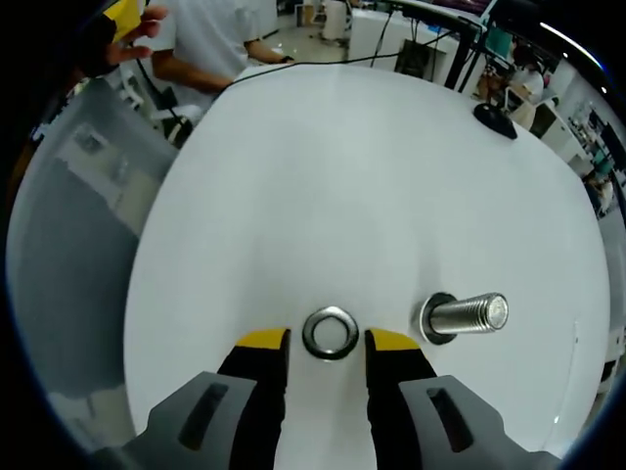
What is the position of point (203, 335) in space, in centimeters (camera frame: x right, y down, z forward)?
(-8.1, 6.7, 11.8)

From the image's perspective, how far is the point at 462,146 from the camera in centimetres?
19.2

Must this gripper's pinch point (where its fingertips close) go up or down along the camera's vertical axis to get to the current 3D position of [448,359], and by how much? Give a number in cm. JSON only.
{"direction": "down", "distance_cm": 2.5}

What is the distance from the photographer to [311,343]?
118mm

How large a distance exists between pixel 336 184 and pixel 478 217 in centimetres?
13.9

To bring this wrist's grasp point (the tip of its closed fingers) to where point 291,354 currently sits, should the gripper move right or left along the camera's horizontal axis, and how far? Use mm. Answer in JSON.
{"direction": "left", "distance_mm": 21}

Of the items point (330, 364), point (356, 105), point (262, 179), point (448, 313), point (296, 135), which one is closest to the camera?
point (448, 313)

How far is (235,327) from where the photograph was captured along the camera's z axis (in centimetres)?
12.2

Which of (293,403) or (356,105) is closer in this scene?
(293,403)

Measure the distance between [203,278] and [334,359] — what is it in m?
0.11

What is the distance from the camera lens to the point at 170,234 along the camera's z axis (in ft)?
0.49

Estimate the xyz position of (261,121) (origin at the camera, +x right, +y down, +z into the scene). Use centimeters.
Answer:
(-6.5, -13.2, 19.9)

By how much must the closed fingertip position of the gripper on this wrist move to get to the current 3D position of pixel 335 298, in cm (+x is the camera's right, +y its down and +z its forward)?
(0.6, -2.4, 0.4)

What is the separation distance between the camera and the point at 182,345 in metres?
0.11

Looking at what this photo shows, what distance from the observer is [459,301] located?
0.09 m

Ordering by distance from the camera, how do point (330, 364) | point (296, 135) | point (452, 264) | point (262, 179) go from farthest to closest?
point (296, 135)
point (262, 179)
point (452, 264)
point (330, 364)

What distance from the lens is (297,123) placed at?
0.20 meters

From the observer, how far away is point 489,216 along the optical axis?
0.15m

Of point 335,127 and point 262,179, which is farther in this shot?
point 335,127

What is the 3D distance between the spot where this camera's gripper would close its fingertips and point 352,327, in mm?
18

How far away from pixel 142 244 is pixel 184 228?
5.6 cm

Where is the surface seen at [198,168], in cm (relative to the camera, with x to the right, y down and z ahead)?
(-12.3, -7.1, 17.5)

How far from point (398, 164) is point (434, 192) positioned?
42 millimetres

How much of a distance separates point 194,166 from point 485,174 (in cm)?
32.2

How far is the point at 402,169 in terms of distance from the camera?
0.561ft

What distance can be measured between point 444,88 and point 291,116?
12.20 inches

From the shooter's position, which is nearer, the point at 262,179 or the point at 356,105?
the point at 262,179
